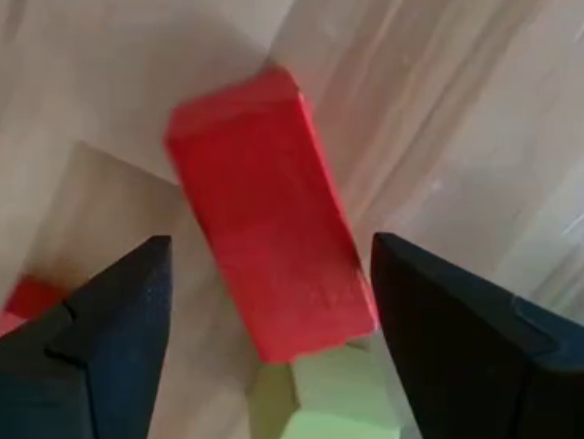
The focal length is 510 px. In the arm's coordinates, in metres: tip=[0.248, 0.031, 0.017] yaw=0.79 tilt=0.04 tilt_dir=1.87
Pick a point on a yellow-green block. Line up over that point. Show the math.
Yellow-green block: pixel (319, 397)
Where the gripper would land: (278, 254)
Gap right in the image ≈ 0.013 m
Gap up in the image ≈ -0.045 m
Image right, in the arm's axes = (cos(yaw), sin(yaw)) = (cos(0.79), sin(0.79)) = (0.704, 0.710)
Image up, in the arm's axes = (-sin(yaw), cos(yaw)) = (-0.710, 0.704)
Move = gap right × image right + gap up × image up = 0.013 × (0.704, 0.710) + (-0.045) × (-0.710, 0.704) = (0.041, -0.022) m
Target = tip + move = (0.248, 0.031) + (0.041, -0.022) = (0.289, 0.009) m
Length of the move = √(0.041² + (-0.022)²) = 0.047 m
Lined up before the move (within 0.02 m)? 0.047 ≥ 0.02, so no
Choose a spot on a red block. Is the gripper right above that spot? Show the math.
Red block: pixel (242, 144)
Where the gripper would land: (278, 254)
Gap right in the image ≈ -0.008 m
Gap up in the image ≈ 0.025 m
Image right, in the arm's axes = (cos(yaw), sin(yaw)) = (cos(0.79), sin(0.79)) = (0.704, 0.710)
Image up, in the arm's axes = (-sin(yaw), cos(yaw)) = (-0.710, 0.704)
Move = gap right × image right + gap up × image up = -0.008 × (0.704, 0.710) + 0.025 × (-0.710, 0.704) = (-0.023, 0.012) m
Target = tip + move = (0.248, 0.031) + (-0.023, 0.012) = (0.225, 0.043) m
Length of the move = √((-0.023)² + 0.012²) = 0.026 m
Lined up (within 0.02 m)? 0.026 ≥ 0.02, so no
